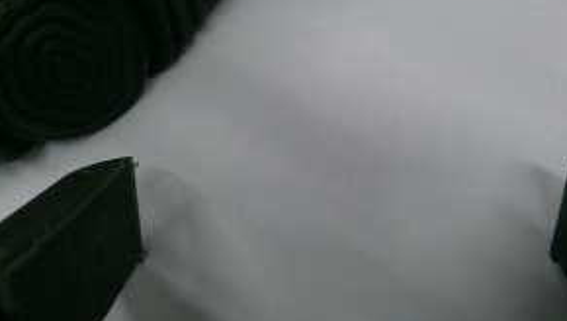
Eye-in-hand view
[request] Point x=348, y=128 is how far from point x=178, y=28? (in mm)
[reply] 51 mm
[request] Point x=395, y=67 is how far from point x=423, y=214? (in mm)
[reply] 42 mm
[request] Point x=528, y=8 is how far from point x=184, y=249? (in mm)
[reply] 120 mm
[request] Depth estimate for point x=348, y=128, please. (in mm)
[reply] 109 mm
[request] distance camera point x=528, y=8
(in mm)
[reply] 123 mm
[request] Verify: point x=30, y=220 has smaller depth from the camera than point x=178, y=28. Answer yes or no.
[reply] yes
